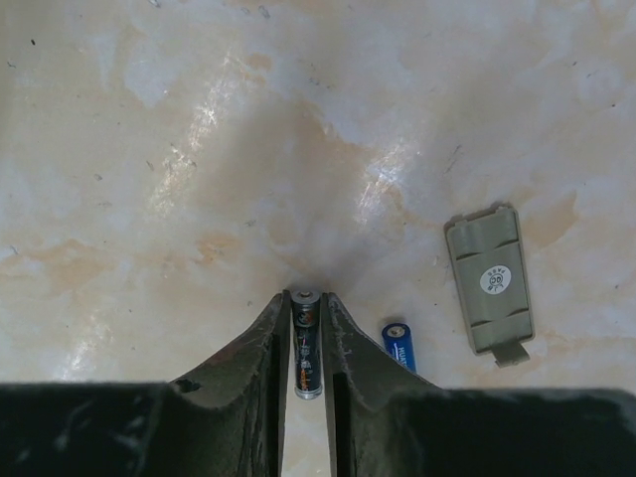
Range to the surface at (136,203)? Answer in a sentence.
The estimated depth of the surface at (136,203) from the camera is 5.3 in.

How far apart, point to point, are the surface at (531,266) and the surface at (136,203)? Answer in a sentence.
The distance separating the surface at (531,266) and the surface at (136,203) is roughly 5.3 in.

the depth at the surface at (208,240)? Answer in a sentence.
The camera sees the surface at (208,240) at a depth of 5.5 in.

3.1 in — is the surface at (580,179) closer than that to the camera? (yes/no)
No.

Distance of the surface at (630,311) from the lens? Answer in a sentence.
The camera is separated from the surface at (630,311) by 6.3 in.

